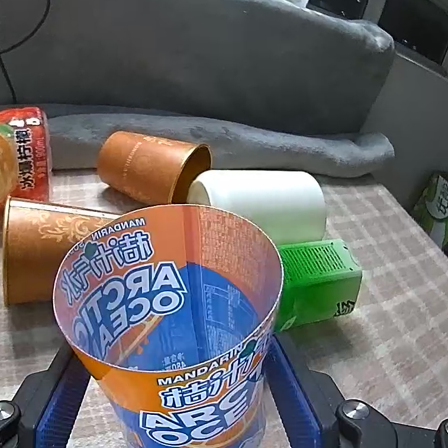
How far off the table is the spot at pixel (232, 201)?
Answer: 60 millimetres.
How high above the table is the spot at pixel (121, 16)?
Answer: 147 millimetres.
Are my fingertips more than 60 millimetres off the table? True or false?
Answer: True.
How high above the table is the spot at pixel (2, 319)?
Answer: 0 millimetres.
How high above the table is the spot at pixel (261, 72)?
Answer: 104 millimetres.
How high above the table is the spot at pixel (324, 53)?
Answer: 146 millimetres.
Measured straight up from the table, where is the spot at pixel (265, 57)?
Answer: 123 millimetres.
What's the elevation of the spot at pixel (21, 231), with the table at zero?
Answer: 62 millimetres.
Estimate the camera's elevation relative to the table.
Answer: 200 millimetres.
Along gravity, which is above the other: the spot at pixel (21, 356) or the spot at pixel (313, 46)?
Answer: The spot at pixel (313, 46).
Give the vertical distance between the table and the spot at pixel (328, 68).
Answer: 128 millimetres.
